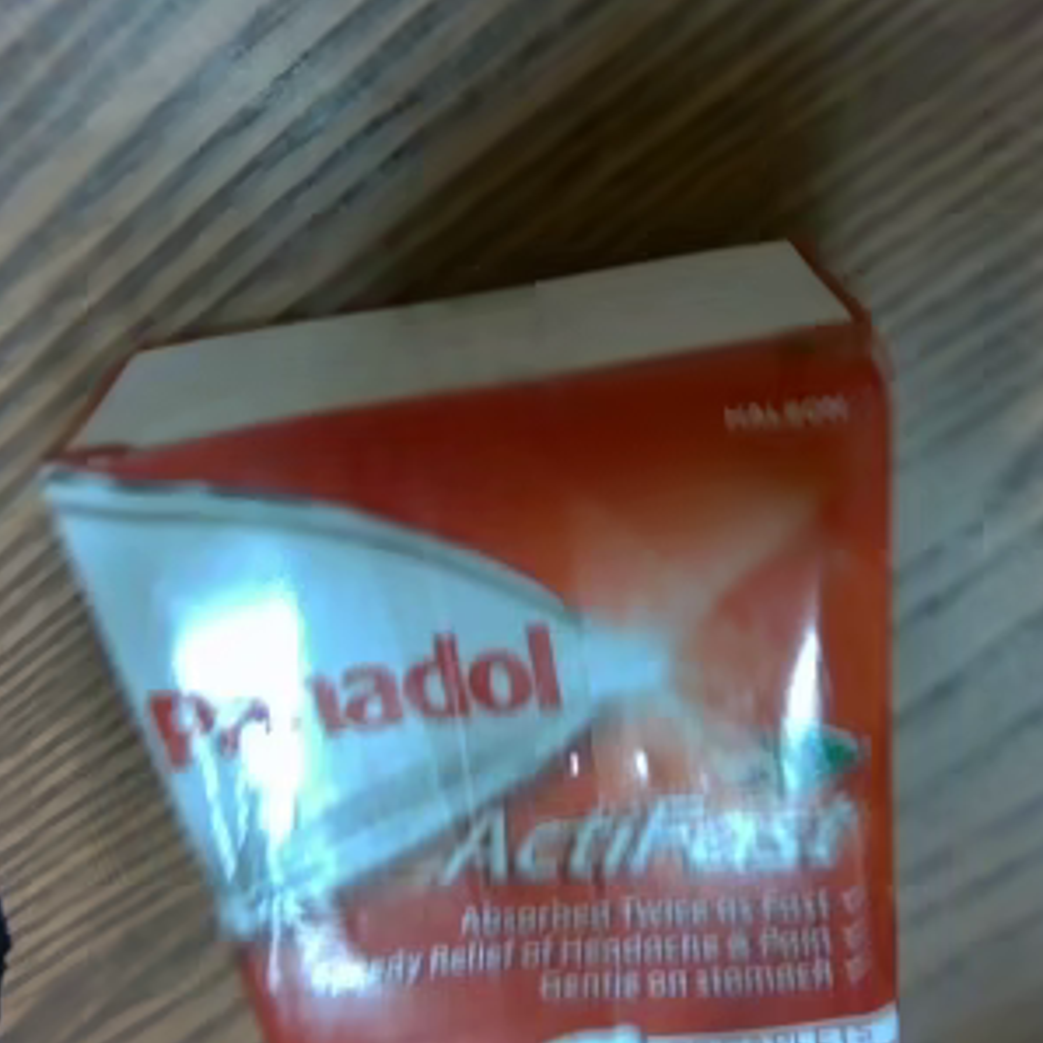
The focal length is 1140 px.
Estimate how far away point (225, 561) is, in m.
0.097
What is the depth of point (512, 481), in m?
0.094
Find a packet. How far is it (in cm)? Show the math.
Position in the image: (477, 526)
Edge pixels: (145, 739), (886, 654)
Size in the image = √((886 − 145)² + (739 − 654)²) = 746 px
Physical size ≈ 6.7 cm
Distance = focal length × physical size ÷ size in the image = 1140 × 6.7 ÷ 746 = 10.2 cm
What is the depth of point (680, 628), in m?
0.099
